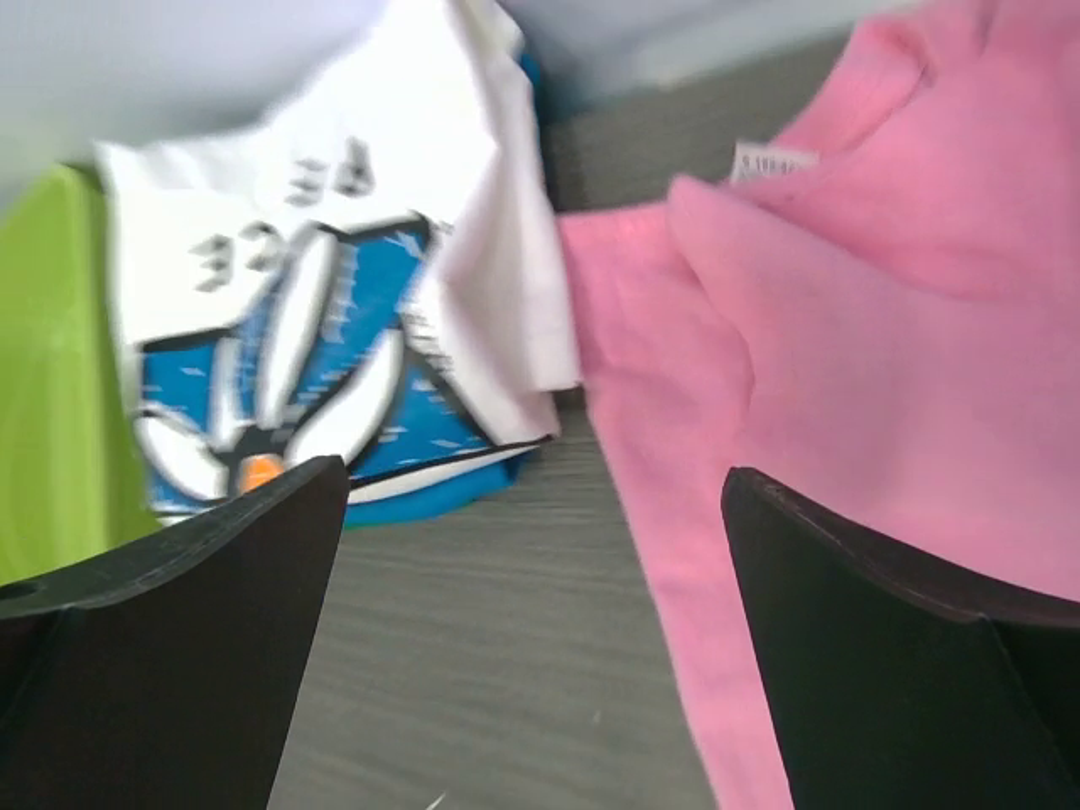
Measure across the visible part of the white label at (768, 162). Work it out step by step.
Physical size ≈ 3.0 cm
Opposite edges: (734, 162), (815, 162)
Size in the image = 815 - 734 = 81 px
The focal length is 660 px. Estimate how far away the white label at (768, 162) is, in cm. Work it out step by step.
Distance = focal length × physical size / size in the image = 660 × 3.0 / 81 = 24.4 cm
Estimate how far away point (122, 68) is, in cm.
34.1
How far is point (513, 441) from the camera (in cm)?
25.5
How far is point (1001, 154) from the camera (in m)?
0.201
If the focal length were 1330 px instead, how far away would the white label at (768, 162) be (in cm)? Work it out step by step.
Distance = focal length × physical size / size in the image = 1330 × 3.0 / 81 = 49.3 cm
